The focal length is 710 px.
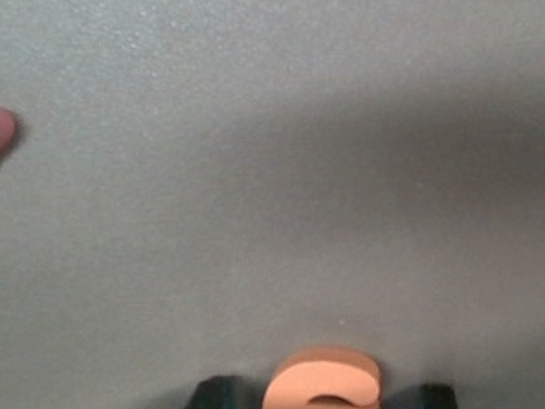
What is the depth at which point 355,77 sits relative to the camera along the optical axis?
142 mm

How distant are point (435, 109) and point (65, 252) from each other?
8.6 centimetres

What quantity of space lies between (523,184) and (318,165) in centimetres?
4.3

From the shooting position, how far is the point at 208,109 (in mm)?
150

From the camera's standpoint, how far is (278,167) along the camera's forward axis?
15.0 cm

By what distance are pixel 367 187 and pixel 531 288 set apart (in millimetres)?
40

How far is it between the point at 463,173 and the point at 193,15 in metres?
0.06

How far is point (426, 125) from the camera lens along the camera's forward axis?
0.14m

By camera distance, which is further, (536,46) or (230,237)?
(230,237)

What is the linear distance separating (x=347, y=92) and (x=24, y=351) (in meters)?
0.09

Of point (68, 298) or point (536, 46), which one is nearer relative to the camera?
point (536, 46)

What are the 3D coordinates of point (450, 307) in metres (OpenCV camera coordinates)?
(0.038, 0.022, 0.149)

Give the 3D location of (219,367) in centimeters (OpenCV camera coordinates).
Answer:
(-1.1, 3.6, 16.2)

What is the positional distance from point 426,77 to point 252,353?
2.78 inches

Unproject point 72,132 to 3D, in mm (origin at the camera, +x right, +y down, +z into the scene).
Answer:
(-42, -15, 157)

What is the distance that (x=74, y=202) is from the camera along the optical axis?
0.16 metres

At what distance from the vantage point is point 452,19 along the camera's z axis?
136 millimetres

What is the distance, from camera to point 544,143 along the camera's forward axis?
13.8 cm

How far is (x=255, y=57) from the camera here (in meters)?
0.15

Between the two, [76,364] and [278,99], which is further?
[76,364]

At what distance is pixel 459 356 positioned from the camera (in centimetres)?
15.1
